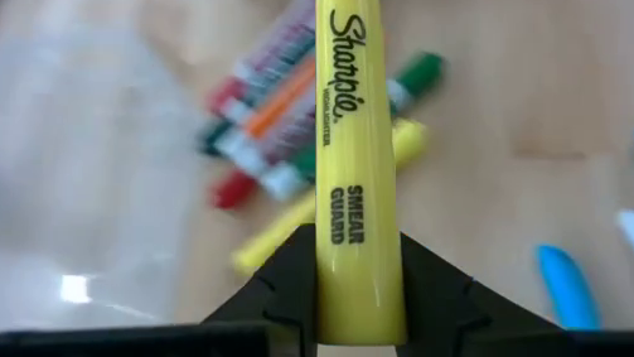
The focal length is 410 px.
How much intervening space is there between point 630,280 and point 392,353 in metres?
0.109

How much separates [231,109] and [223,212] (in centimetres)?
6.5

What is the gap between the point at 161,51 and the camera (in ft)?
1.053

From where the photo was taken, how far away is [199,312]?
9.22 inches

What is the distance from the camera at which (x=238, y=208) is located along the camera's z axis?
24.9 centimetres

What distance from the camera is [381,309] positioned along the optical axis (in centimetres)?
7.7

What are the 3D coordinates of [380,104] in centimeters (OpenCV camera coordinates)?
(1.4, -1.7, 9.4)

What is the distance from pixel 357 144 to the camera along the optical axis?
0.290 feet

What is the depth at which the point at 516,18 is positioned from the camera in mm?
232

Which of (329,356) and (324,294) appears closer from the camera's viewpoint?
(324,294)

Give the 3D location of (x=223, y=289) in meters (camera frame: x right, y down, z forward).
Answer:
(-0.053, 0.063, 0.234)

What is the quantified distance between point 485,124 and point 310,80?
102mm

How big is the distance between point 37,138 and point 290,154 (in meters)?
0.235

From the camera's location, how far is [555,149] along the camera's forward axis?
0.202m

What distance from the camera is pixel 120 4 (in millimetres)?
360

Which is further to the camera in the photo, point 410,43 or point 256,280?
point 410,43

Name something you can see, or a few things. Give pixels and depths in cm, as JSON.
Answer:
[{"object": "yellow highlighter marker", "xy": [352, 133], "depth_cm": 8.9}]

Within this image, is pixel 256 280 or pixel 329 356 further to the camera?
pixel 329 356
